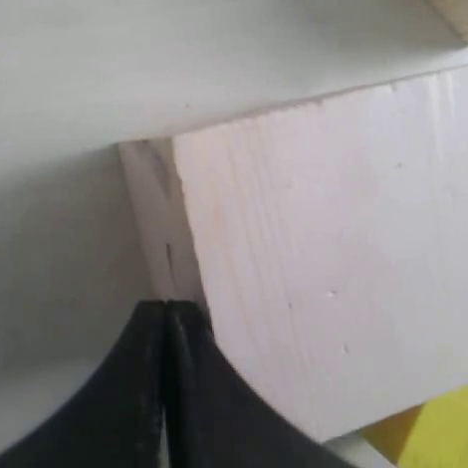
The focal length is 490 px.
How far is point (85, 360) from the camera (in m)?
0.178
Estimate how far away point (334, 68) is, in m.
0.189
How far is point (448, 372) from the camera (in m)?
0.118
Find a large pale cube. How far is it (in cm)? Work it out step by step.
Position in the image: (326, 249)
Opposite edges: (301, 104), (373, 422)
Size in the image = sqrt((373 - 301)^2 + (422 - 104)^2) = 326 px
True size ≈ 7.4 cm
Depth = focal length * true size / size in the image = 490 * 7.4 / 326 = 11.1 cm
